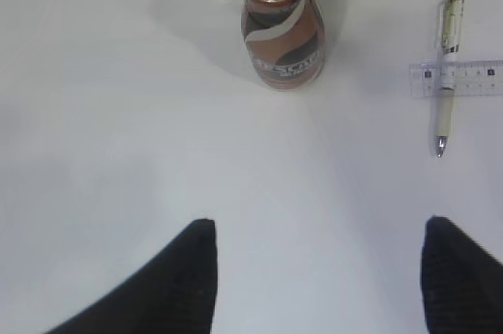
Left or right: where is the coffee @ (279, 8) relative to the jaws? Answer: left
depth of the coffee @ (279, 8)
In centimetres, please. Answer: 26.1
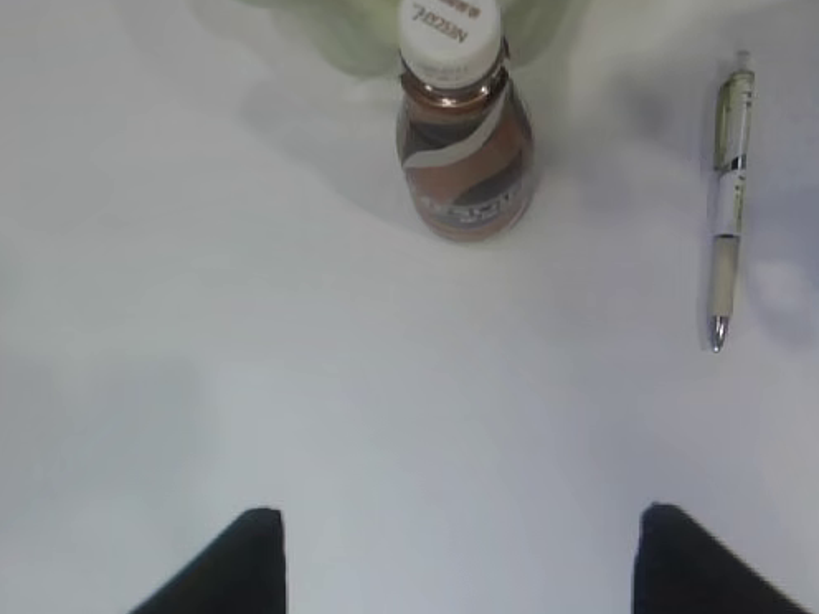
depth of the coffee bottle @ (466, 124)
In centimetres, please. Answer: 28.3
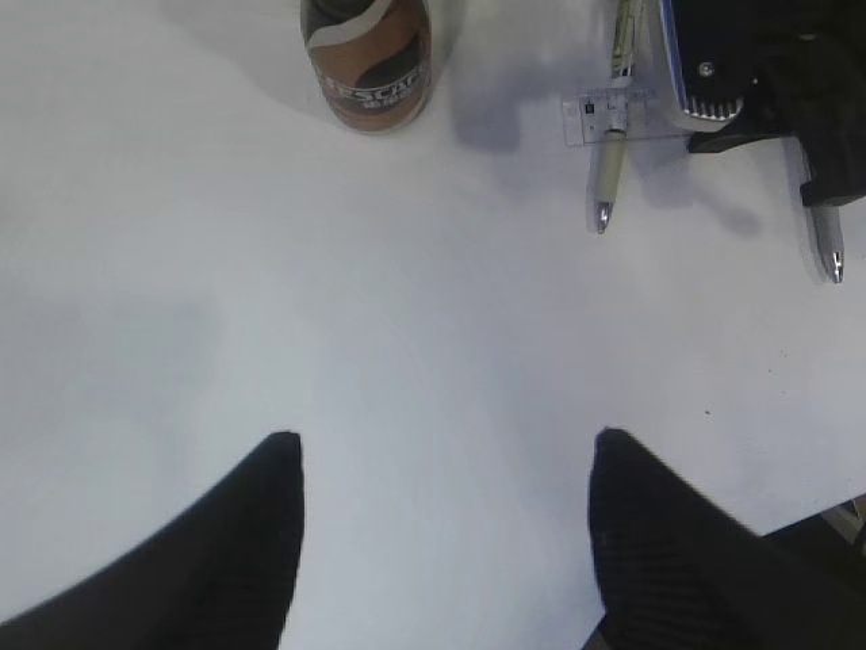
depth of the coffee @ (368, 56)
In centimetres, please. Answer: 27.5
